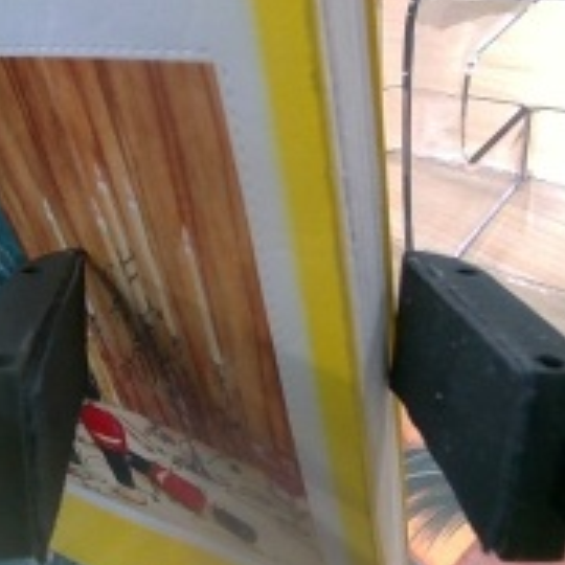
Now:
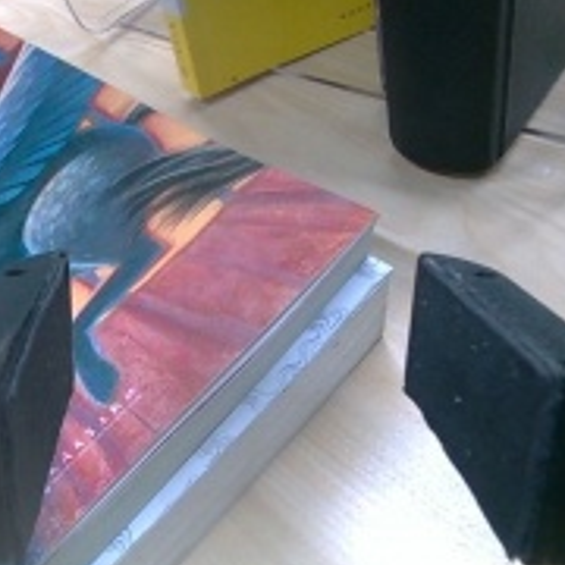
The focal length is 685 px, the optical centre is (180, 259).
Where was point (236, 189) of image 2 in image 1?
hidden
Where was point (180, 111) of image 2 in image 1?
hidden
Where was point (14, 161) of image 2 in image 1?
hidden
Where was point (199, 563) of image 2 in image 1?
out of view
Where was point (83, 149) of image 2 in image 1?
hidden
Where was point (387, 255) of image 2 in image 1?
out of view
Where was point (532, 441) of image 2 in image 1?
on the gripper
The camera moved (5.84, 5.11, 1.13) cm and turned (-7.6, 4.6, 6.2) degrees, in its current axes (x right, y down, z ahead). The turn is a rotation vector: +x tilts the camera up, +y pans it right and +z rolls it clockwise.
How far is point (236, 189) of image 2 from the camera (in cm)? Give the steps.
Same point in image 1: hidden, so can't triangulate
Estimated depth ≈ 17.9 cm
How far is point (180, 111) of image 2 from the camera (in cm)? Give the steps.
Same point in image 1: hidden, so can't triangulate
Estimated depth ≈ 29.8 cm
